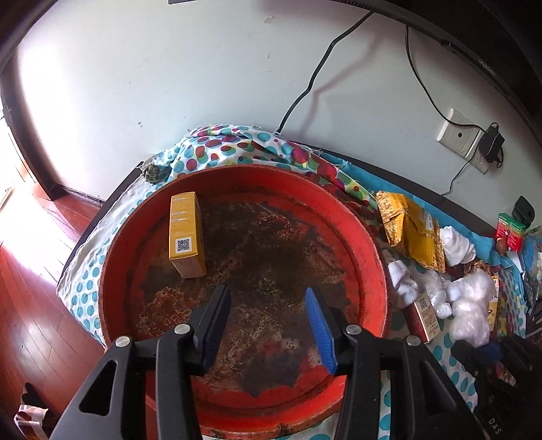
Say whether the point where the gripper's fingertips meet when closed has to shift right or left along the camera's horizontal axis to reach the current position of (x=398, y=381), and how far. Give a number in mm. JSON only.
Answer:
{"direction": "right", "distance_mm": 50}

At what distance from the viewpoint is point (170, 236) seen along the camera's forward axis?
7.73 inches

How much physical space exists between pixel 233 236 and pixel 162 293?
114 mm

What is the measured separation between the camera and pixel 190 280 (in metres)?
0.224

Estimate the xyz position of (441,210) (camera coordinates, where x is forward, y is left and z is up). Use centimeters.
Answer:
(34.0, -38.6, 5.3)

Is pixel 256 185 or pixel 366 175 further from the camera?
pixel 366 175

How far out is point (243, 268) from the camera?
0.782 feet

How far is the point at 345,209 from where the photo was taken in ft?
0.838

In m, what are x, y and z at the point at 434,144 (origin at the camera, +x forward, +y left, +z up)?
(0.294, -0.343, 0.184)

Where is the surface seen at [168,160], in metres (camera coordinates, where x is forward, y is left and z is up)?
(0.462, 0.252, 0.186)

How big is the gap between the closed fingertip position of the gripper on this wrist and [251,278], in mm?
104

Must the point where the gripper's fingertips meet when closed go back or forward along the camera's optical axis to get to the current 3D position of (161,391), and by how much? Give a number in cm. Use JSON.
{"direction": "back", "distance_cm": 8.8}

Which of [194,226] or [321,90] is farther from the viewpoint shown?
[321,90]

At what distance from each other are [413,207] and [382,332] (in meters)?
0.198

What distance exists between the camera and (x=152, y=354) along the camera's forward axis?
0.063m

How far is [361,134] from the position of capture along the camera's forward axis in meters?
0.349

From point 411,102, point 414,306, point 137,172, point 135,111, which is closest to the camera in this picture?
point 414,306

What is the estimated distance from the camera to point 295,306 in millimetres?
217

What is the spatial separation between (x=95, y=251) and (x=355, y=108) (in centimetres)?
65.4

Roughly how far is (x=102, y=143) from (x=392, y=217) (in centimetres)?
91.5

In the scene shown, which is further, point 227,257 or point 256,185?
point 256,185

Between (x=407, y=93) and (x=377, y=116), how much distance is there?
0.083m

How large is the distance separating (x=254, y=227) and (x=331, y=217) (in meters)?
0.107

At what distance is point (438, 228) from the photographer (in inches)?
10.43

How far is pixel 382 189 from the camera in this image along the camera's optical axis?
327mm

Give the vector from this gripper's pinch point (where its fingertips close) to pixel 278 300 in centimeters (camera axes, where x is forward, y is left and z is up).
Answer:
(8.9, -1.3, -3.8)

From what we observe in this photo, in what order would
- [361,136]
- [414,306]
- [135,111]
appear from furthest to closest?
1. [135,111]
2. [361,136]
3. [414,306]
